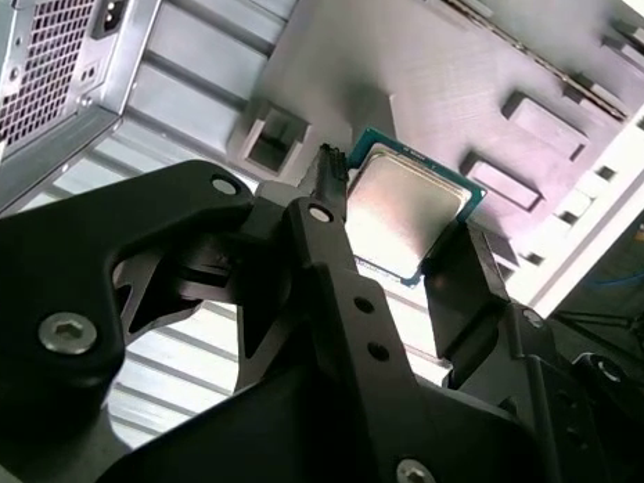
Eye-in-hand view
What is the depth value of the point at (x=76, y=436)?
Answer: That's 6.9 cm.
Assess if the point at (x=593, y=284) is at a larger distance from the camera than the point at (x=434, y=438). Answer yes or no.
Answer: yes
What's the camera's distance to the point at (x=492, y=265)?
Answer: Around 14.1 cm.
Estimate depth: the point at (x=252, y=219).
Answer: About 11.3 cm from the camera.
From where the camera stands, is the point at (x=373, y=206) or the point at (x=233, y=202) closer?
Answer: The point at (x=233, y=202) is closer.
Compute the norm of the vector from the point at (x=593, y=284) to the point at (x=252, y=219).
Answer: Roughly 148.4 cm in a straight line.
